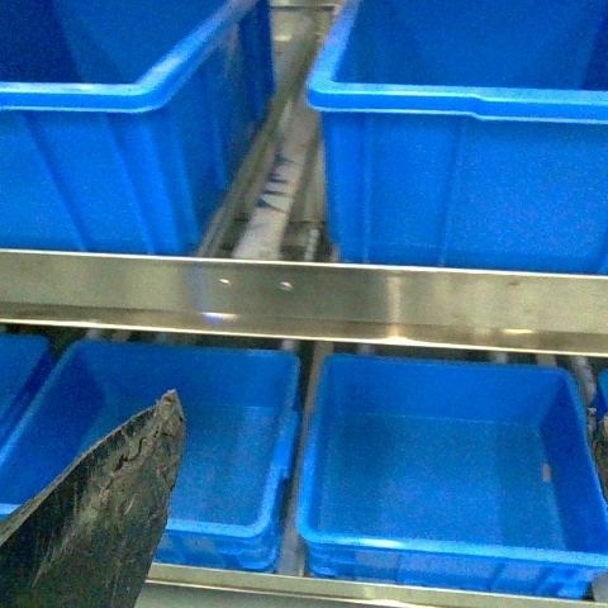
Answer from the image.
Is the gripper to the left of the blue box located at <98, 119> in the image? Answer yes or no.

No.

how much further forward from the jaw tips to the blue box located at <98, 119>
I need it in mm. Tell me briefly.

Approx. 318 mm.

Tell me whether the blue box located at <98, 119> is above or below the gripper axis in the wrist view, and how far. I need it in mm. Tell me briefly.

Roughly 5 mm up.

